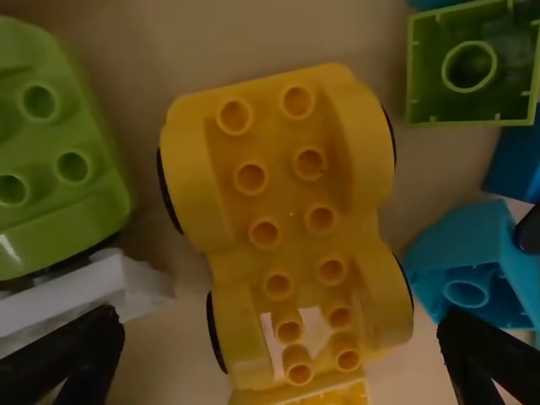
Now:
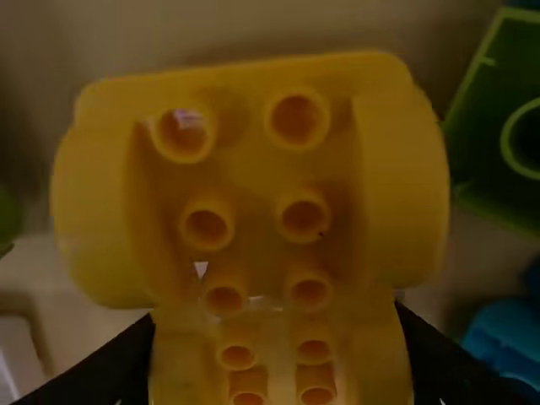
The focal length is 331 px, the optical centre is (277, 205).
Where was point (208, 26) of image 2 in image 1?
[251, 51]
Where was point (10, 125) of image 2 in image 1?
[129, 135]
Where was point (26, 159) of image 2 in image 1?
[137, 158]
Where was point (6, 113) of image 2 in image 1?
[127, 127]
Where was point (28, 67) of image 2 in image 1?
[143, 94]
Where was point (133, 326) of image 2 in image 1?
on the gripper
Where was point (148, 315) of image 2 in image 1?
on the gripper
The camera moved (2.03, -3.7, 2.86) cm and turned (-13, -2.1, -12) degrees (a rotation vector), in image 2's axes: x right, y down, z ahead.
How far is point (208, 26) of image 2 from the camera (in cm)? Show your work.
Match in image 1: (251, 51)
Lens distortion: small
With the camera's turn undone = (251, 51) rotated by (13, 2.1, 12) degrees = (306, -54)
Parallax in x = 306 − 208 = 98 px
Pixels from centre = 306 − 277 = 29 px
Depth = (focal length × move right − pixels from centre × move ahead) / parallax = (331 × 2.03 − 29 × 2.86) / 98 = (671.93 − 82.94) / 98 = 588.99 / 98 = 6.0 cm
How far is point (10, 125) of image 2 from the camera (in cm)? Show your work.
Match in image 1: (129, 135)
Lens distortion: small
With the camera's turn undone = (129, 135) rotated by (13, 2.1, 12) degrees = (158, 22)
Parallax in x = 158 − 10 = 148 px
Pixels from centre = 158 − 277 = -119 px
Depth = (focal length × move right − pixels from centre × move ahead) / parallax = (331 × 2.03 − (-119) × 2.86) / 148 = (671.93 − (-340.34)) / 148 = 1012.27 / 148 = 6.8 cm
